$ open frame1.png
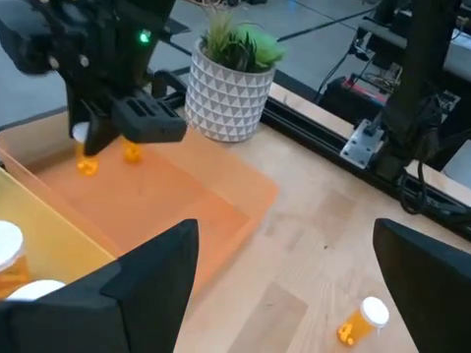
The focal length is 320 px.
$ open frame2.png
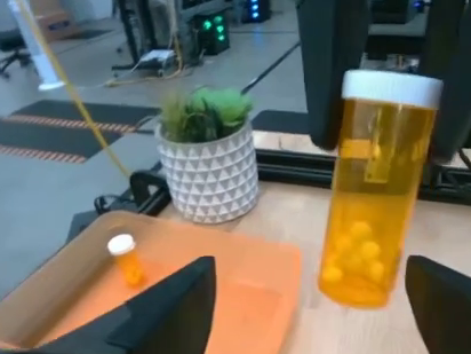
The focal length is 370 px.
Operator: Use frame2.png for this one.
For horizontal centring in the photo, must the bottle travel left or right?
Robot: left
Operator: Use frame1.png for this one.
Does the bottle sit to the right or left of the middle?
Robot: right
